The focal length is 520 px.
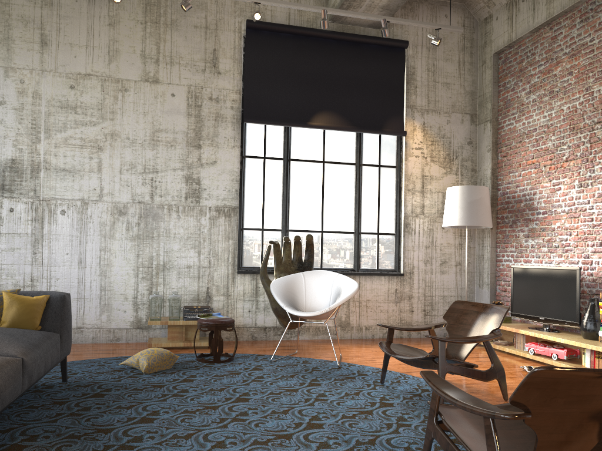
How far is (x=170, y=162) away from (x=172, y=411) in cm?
404

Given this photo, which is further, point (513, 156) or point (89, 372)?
point (513, 156)

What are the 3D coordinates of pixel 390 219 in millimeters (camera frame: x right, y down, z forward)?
(1364, -352, 7979)

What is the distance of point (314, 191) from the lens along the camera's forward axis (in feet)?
25.2

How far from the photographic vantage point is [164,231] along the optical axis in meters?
7.05

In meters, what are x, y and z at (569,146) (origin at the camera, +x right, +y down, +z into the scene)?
(3.34, -1.19, 6.49)

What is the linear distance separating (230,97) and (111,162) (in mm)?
1847

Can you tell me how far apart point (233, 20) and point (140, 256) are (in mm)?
3538

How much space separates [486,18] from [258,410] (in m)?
7.09

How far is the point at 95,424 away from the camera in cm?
358

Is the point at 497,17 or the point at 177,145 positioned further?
the point at 497,17

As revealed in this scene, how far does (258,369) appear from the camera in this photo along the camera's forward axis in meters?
5.46

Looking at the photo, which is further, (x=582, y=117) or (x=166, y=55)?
(x=166, y=55)

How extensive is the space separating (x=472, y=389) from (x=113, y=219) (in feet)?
16.0

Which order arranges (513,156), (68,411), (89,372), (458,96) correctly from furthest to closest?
(458,96) → (513,156) → (89,372) → (68,411)

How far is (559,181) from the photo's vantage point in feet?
21.8

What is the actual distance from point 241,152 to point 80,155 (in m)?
2.12

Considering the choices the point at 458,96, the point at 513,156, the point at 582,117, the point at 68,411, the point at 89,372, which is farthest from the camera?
the point at 458,96

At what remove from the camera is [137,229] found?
274 inches

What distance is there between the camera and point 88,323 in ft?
22.3

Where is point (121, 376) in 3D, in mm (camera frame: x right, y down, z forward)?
(-1724, 1286, 5002)

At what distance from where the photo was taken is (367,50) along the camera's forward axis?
7790 millimetres

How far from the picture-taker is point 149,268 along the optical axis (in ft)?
22.9
